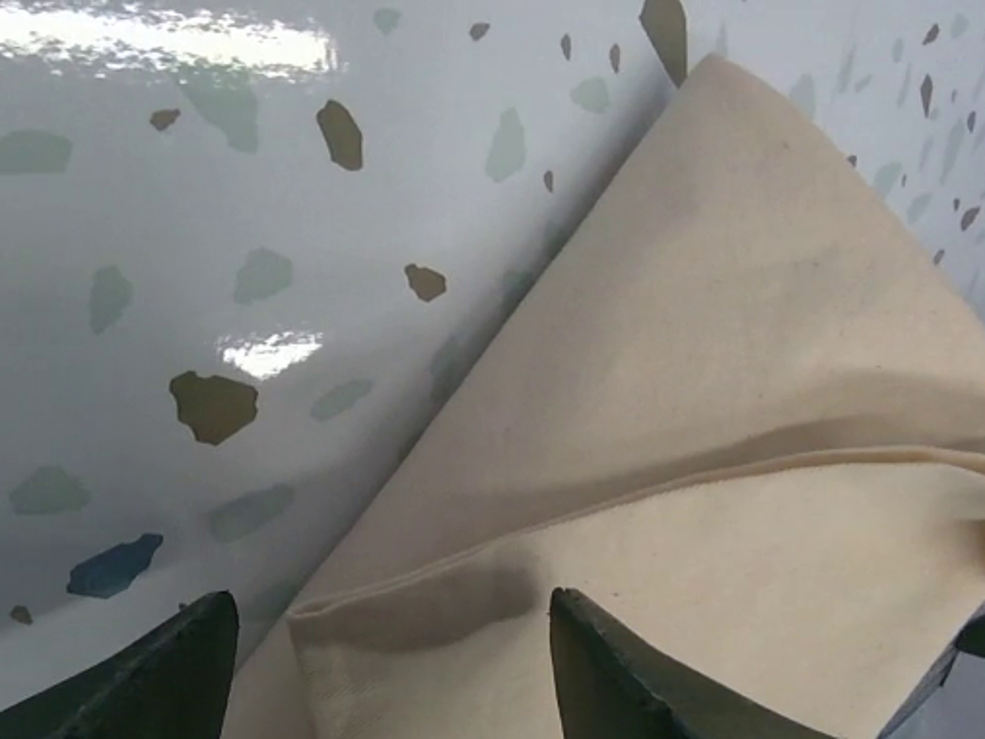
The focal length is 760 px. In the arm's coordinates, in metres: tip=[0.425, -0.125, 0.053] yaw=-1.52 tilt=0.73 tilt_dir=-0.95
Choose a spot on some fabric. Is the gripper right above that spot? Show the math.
Fabric: pixel (741, 426)
Spot straight below the gripper: (377, 584)
Error right in the image ≈ 0.088 m
Error up in the image ≈ 0.019 m
Image right, in the arm's axes = (cos(yaw), sin(yaw)) = (cos(-1.52), sin(-1.52)) = (0.051, -0.999)
Image up, in the arm's axes = (-sin(yaw), cos(yaw)) = (0.999, 0.051)
Move = error right * image right + error up * image up = 0.088 * (0.051, -0.999) + 0.019 * (0.999, 0.051) = (0.023, -0.087) m
New position = tip + move = (0.425, -0.125) + (0.023, -0.087) = (0.448, -0.212) m
Distance to move = sqrt(0.023^2 + (-0.087)^2) = 0.090 m
Lined up (within 0.02 m)? 0.090 >= 0.02, so no
